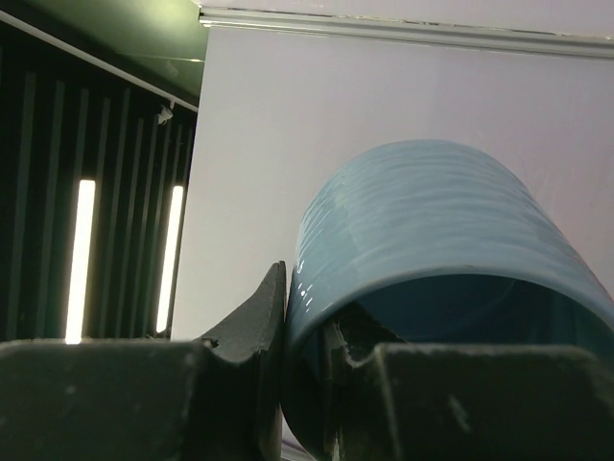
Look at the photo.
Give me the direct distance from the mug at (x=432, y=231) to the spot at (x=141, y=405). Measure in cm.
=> 8.0
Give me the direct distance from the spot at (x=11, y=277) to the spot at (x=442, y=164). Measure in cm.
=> 212.1
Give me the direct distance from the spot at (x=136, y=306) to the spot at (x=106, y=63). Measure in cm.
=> 155.6
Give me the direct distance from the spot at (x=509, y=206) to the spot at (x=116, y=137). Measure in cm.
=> 241.2
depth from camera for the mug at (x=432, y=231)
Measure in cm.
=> 9.5
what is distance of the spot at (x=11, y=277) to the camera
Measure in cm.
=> 170.0
